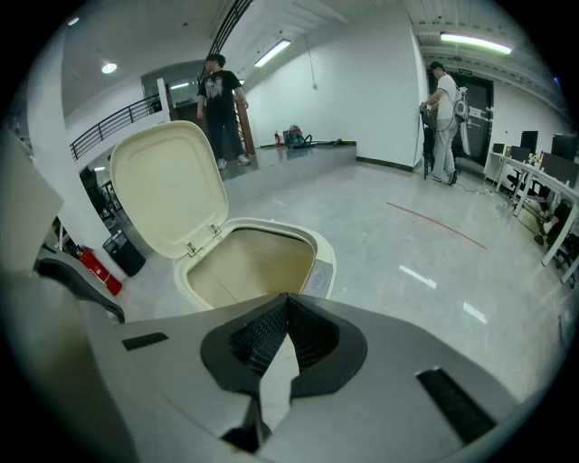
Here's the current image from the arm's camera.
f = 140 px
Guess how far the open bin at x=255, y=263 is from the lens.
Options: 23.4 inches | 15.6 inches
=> 15.6 inches
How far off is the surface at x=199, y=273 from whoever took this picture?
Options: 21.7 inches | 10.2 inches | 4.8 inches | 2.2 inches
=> 10.2 inches
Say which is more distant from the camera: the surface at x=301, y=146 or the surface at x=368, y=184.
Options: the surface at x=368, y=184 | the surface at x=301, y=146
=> the surface at x=301, y=146
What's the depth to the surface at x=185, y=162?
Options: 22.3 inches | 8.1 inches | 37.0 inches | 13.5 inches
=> 8.1 inches
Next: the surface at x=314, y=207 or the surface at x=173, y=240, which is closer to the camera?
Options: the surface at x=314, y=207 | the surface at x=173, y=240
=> the surface at x=173, y=240
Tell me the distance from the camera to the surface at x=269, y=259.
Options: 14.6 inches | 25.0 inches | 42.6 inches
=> 14.6 inches
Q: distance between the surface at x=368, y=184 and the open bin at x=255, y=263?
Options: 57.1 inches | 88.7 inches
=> 57.1 inches
